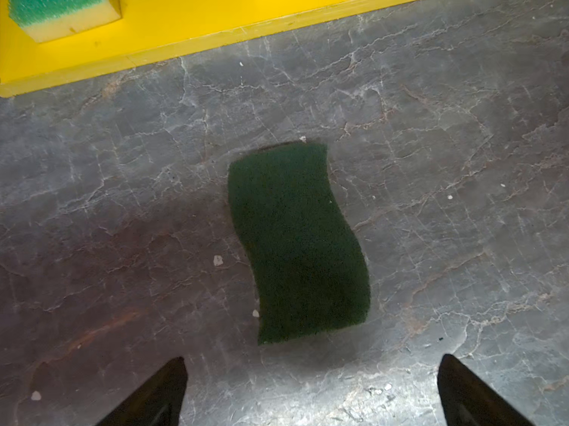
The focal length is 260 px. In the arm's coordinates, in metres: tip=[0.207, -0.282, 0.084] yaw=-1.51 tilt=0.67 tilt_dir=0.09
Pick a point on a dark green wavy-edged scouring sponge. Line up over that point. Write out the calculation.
Dark green wavy-edged scouring sponge: at (295, 233)
Going straight down, the gripper lands at: (314, 330)
Error right in the image ≈ -0.012 m
Error up in the image ≈ 0.057 m
Image right, in the arm's axes = (cos(yaw), sin(yaw)) = (cos(-1.51), sin(-1.51)) = (0.061, -0.998)
Image up, in the arm's axes = (-sin(yaw), cos(yaw)) = (0.998, 0.061)
Move = error right × image right + error up × image up = -0.012 × (0.061, -0.998) + 0.057 × (0.998, 0.061) = (0.056, 0.015) m
New position = tip + move = (0.207, -0.282) + (0.056, 0.015) = (0.263, -0.267) m
Distance to move = √(0.056² + 0.015²) = 0.058 m
Lined up before moving (within 0.02 m)? 0.058 ≥ 0.02, so no
